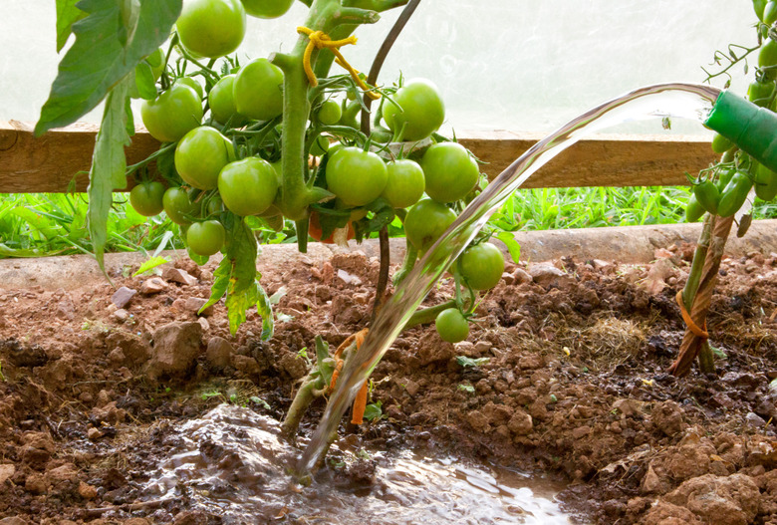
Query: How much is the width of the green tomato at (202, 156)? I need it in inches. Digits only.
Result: 2.2
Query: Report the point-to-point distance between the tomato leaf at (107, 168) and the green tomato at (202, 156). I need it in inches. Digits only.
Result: 6.5
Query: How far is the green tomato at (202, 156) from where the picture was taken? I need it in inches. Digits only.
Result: 39.2
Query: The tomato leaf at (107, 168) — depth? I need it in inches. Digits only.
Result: 33.0
